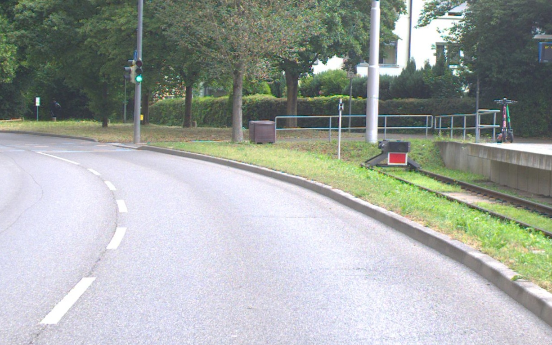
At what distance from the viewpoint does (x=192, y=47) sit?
5963 centimetres

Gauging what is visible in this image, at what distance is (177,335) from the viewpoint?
1050cm

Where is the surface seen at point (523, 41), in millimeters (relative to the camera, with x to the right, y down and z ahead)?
(9688, -5099, 60070)

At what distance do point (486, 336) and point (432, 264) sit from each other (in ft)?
15.2

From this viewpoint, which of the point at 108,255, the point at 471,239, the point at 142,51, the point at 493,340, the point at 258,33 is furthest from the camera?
the point at 142,51

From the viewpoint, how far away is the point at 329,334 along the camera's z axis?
34.6ft

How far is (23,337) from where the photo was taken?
1039 centimetres

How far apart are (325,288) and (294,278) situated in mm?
825

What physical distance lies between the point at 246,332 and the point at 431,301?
7.21ft

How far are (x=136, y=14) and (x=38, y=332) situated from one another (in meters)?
52.1

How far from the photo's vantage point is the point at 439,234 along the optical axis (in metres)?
17.4

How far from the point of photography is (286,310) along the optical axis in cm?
1185

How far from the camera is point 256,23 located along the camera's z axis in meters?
47.1

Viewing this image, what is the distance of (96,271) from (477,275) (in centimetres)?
356

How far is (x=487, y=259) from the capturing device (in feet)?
48.0

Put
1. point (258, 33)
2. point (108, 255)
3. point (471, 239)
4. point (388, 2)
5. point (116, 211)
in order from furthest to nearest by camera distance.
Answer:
point (388, 2), point (258, 33), point (116, 211), point (471, 239), point (108, 255)

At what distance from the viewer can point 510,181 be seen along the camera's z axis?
42284 millimetres

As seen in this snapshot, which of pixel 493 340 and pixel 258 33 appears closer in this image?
pixel 493 340

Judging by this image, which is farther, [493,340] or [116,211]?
[116,211]

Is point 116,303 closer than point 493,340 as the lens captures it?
No

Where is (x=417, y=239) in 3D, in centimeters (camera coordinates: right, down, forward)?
(167, 78, 1825)

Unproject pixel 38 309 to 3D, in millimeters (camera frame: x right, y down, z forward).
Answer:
(-1801, 1029, 11711)

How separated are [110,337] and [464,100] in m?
53.3
